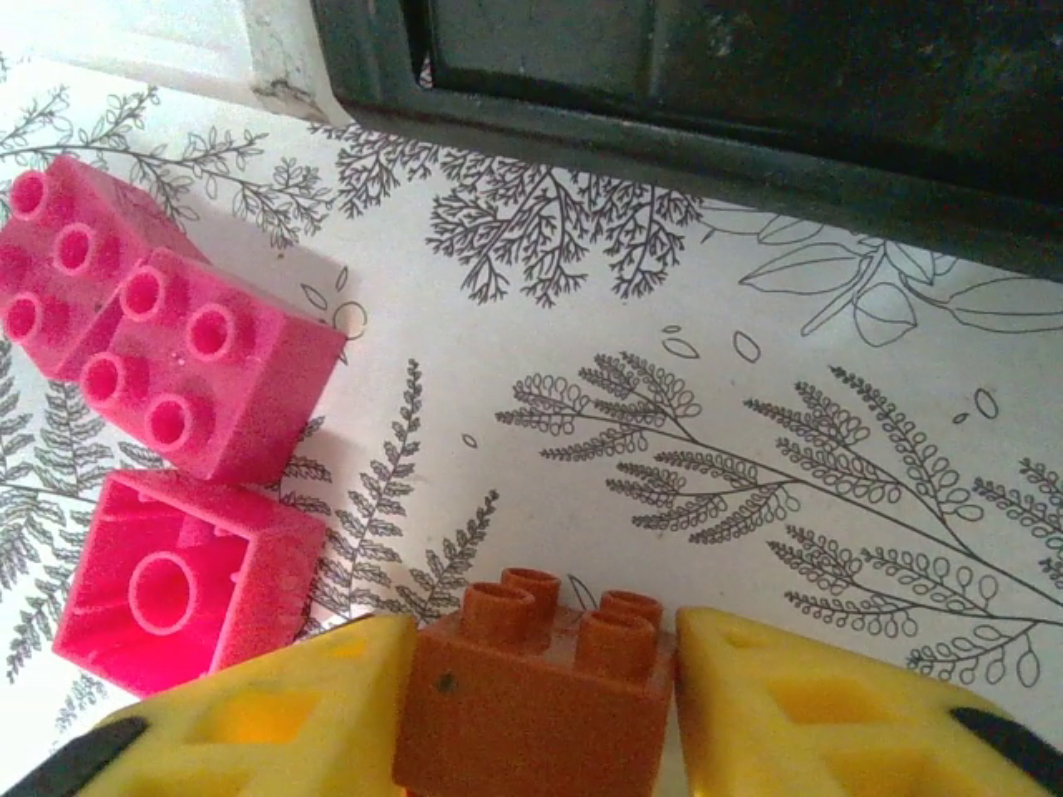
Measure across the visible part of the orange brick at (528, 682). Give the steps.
Physical size ≈ 3.2 cm
Opposite edges: (409, 682), (671, 682)
Size in pixels = 671 - 409 = 262 px
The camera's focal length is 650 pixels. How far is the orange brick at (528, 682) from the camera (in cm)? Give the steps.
Depth = focal length · physical size / size in pixels = 650 · 3.2 / 262 = 7.9 cm
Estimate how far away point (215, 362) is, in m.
0.103
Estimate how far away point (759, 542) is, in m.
0.100
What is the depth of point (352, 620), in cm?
11.1
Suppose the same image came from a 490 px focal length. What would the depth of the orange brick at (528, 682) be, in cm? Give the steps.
Depth = focal length · physical size / size in pixels = 490 · 3.2 / 262 = 6.0 cm
